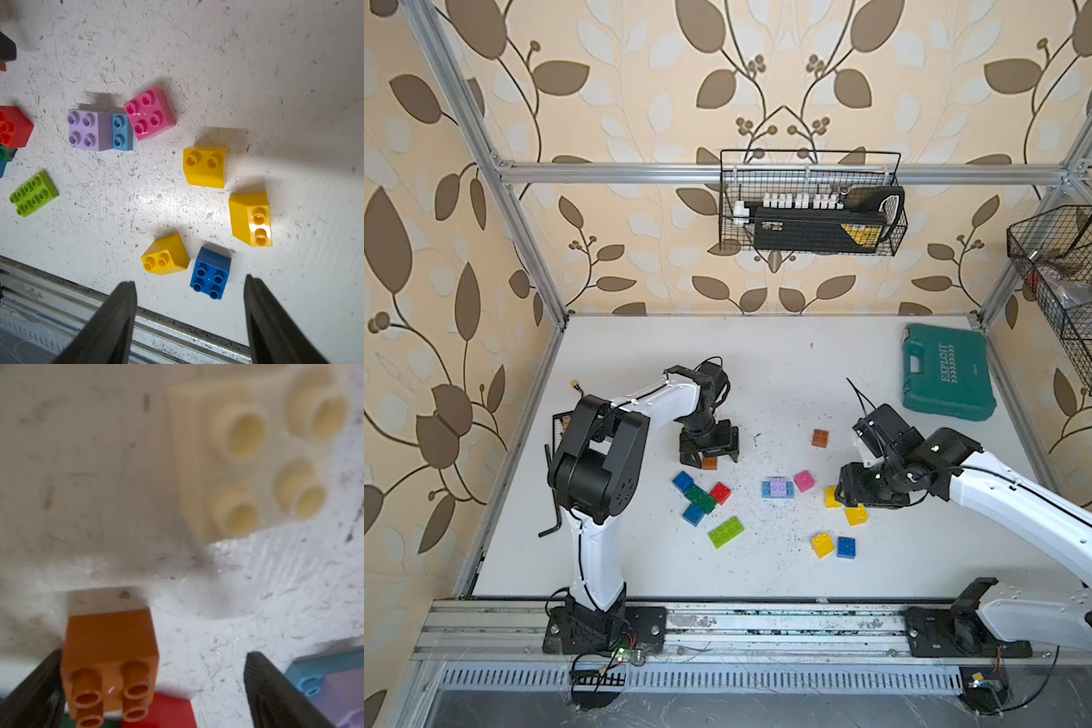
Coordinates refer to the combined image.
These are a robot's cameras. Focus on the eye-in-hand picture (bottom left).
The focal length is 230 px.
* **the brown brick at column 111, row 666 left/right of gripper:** Left
